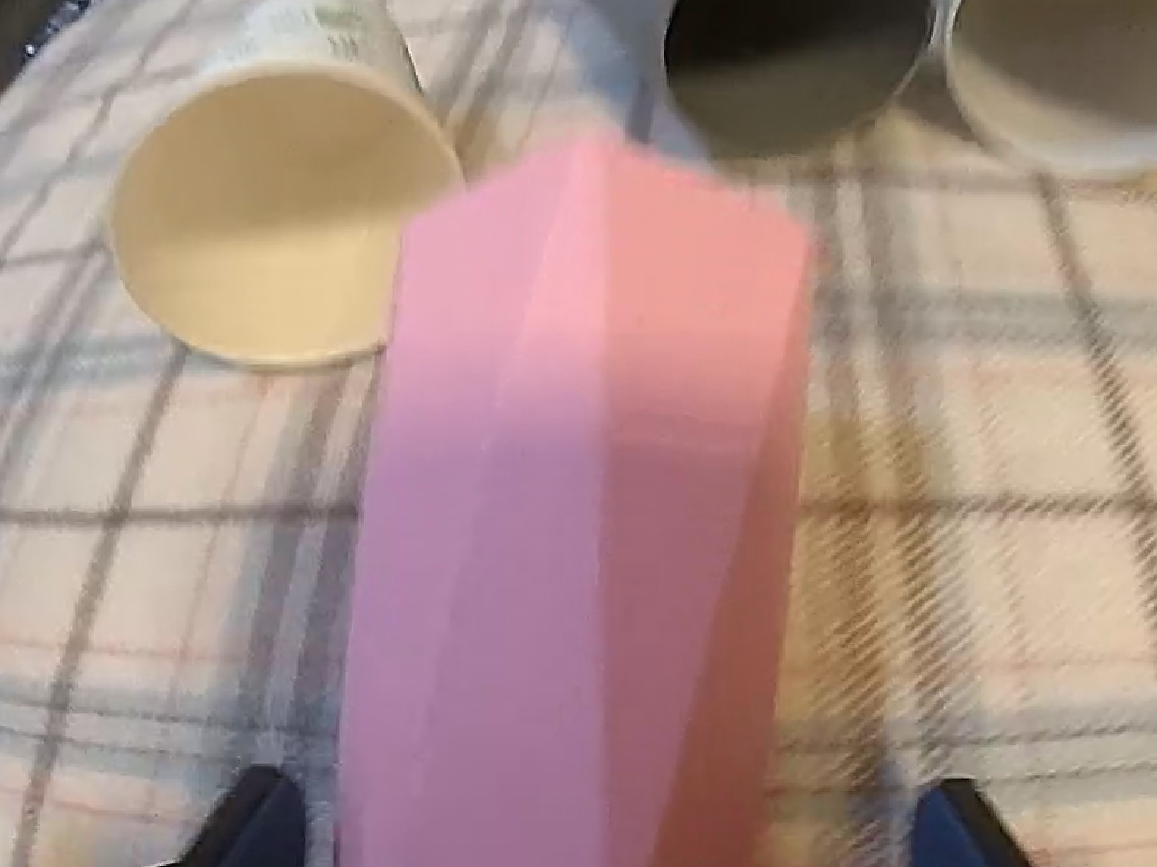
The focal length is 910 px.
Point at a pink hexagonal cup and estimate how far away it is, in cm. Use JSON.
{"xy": [582, 456], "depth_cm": 9.9}
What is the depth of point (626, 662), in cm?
9.5
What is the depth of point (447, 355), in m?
0.111
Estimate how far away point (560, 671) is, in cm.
9.5
